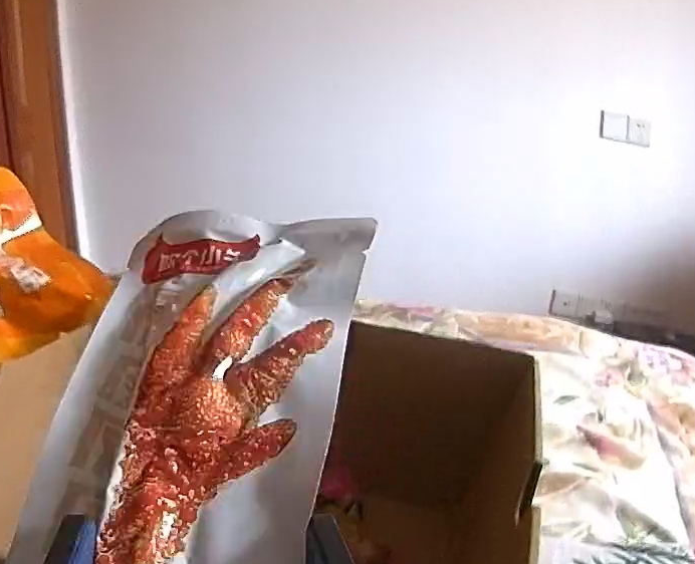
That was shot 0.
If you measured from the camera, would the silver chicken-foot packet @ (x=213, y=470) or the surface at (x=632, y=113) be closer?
the silver chicken-foot packet @ (x=213, y=470)

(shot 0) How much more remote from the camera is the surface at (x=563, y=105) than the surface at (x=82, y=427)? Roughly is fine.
167 centimetres

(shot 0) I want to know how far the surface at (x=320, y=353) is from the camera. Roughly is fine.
14 centimetres

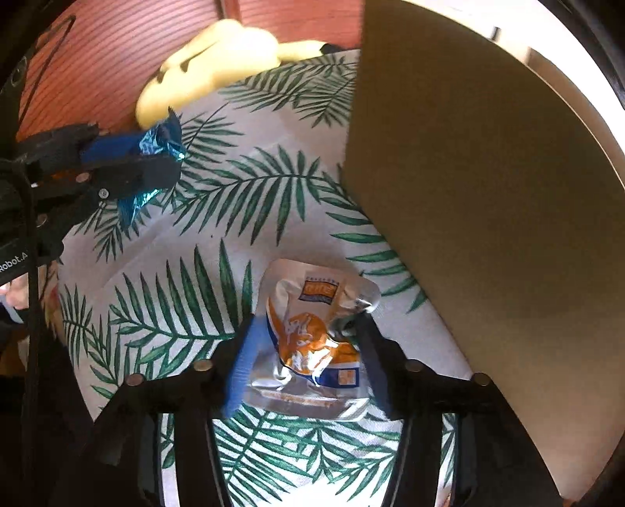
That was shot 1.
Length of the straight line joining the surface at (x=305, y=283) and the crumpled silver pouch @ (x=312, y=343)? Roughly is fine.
3 centimetres

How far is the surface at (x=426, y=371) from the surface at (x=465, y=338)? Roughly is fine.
5 centimetres

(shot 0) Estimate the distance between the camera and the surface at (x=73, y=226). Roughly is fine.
218 centimetres

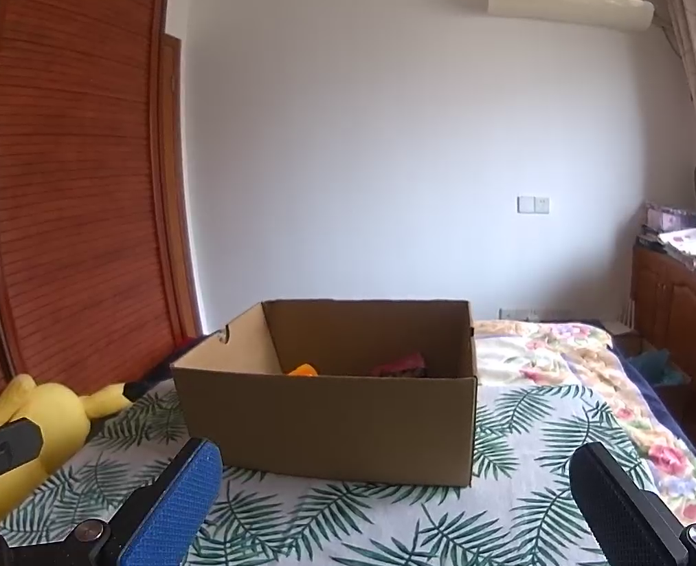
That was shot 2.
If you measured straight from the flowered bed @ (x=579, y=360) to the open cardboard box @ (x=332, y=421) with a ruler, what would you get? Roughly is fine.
104 centimetres

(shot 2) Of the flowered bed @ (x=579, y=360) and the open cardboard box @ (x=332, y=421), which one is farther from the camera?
the flowered bed

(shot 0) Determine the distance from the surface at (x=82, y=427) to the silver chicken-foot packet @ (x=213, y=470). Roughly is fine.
3 centimetres

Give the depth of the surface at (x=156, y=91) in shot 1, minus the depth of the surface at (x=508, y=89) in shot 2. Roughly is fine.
-154 centimetres

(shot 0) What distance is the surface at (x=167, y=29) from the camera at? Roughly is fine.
194 centimetres

